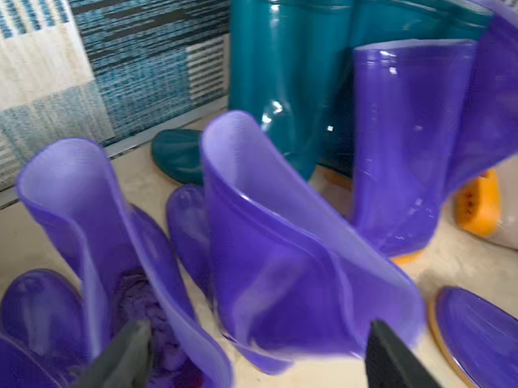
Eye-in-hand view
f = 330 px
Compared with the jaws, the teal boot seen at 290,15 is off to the right.
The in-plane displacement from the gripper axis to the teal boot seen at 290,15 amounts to 1.3 inches to the right and 1.9 inches up.
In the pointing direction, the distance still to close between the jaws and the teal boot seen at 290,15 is 12.7 inches.
